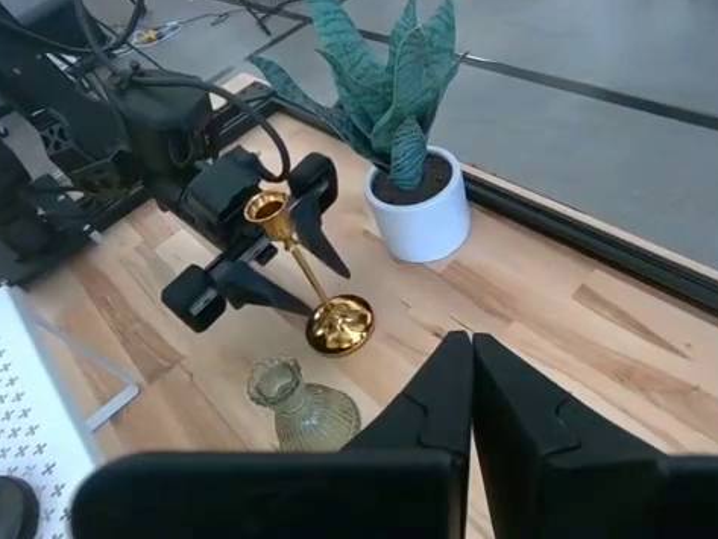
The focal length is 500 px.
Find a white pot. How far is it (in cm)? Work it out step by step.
Location: (425, 228)
Endpoints: (377, 224), (464, 191)
Span in pixels = sqrt((464 - 377)**2 + (224 - 191)**2) = 93 px
Real span ~ 8.9 cm
Depth = focal length * real span / span in pixels = 500 * 8.9 / 93 = 47.8 cm
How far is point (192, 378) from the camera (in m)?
0.470
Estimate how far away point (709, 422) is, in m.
0.348
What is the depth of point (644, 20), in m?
2.437
